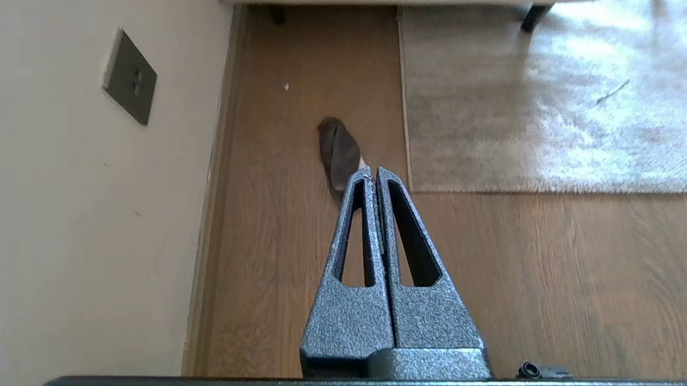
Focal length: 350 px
- Compared with pixel (329, 111), is pixel (194, 130) closer to the camera? Reply YES or NO.
- YES.
- Let me know the depth of the cloth near (338, 152).
- ~75.6 centimetres.
- What's the depth to pixel (192, 236)?
- ~62.2 centimetres.
- Depth estimate for pixel (657, 216), please.
- ~75.0 centimetres.
